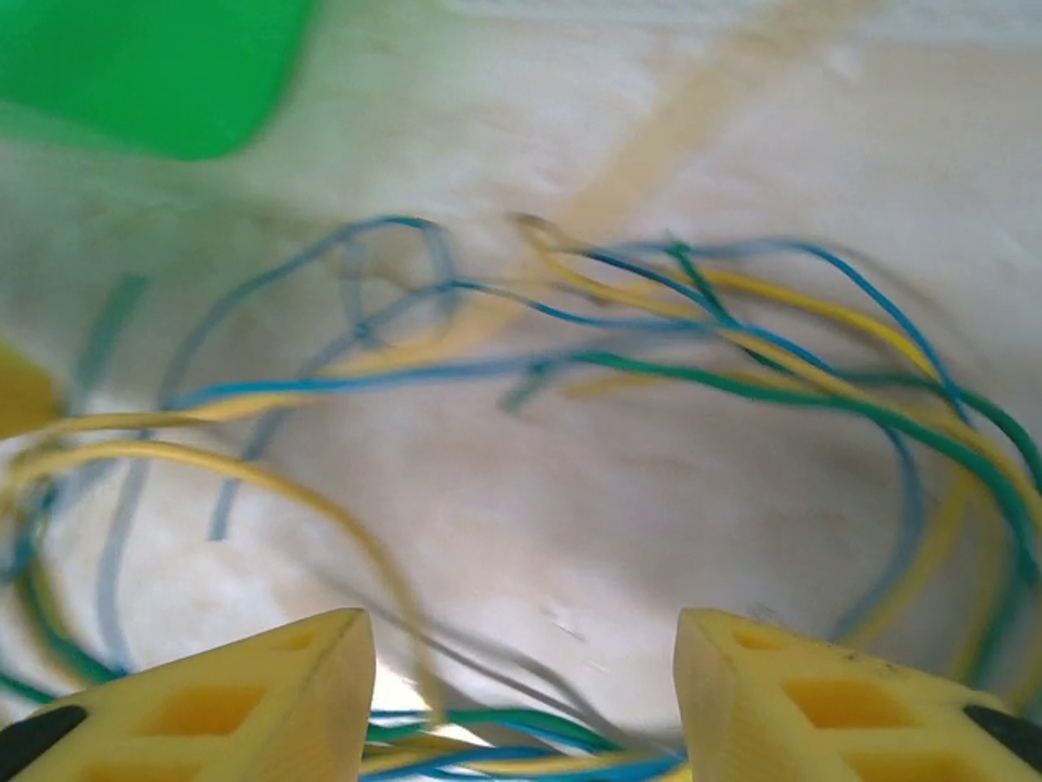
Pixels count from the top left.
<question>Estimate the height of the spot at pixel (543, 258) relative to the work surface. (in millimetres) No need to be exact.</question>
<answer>Relative to the work surface, the height of the spot at pixel (543, 258) is 0 mm.</answer>
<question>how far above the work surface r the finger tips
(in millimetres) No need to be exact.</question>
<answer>The tool tip's height over the work surface is 76 mm.</answer>
